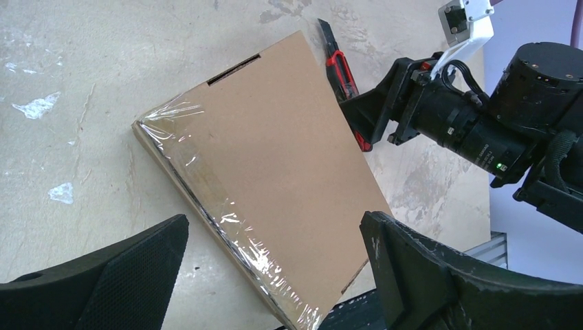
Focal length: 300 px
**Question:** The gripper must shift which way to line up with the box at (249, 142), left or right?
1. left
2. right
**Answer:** 1. left

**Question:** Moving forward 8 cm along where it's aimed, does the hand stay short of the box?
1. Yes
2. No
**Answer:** 1. Yes

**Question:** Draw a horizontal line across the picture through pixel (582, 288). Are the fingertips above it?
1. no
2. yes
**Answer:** 2. yes

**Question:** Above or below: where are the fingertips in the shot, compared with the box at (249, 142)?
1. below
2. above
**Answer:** 1. below

